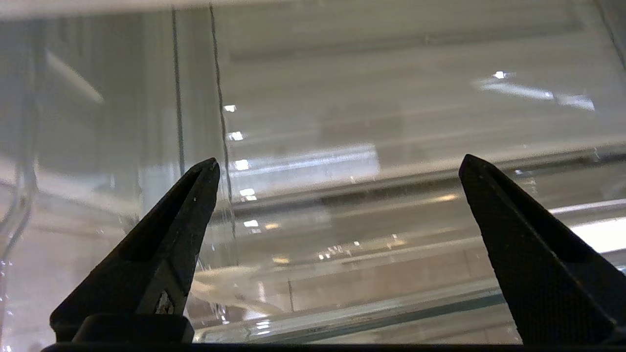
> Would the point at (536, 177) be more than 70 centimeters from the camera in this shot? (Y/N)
N
